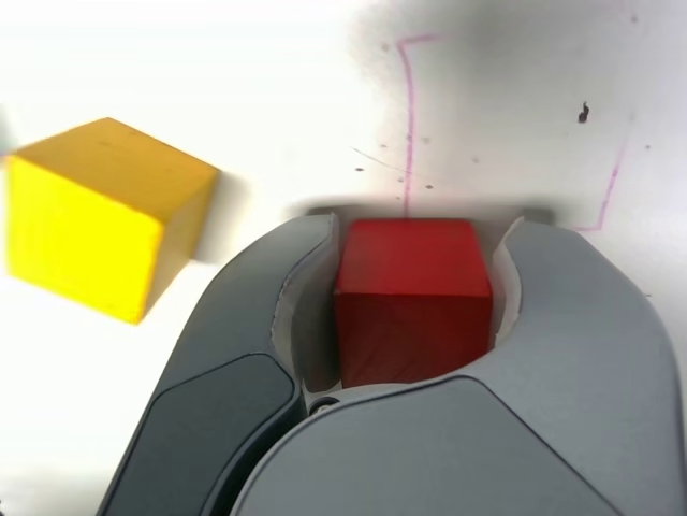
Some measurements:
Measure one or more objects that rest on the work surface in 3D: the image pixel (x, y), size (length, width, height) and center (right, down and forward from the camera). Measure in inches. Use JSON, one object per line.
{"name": "yellow cube", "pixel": [104, 214], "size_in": [1.6, 1.5, 1.6], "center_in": [-2.6, -0.5, 5.1]}

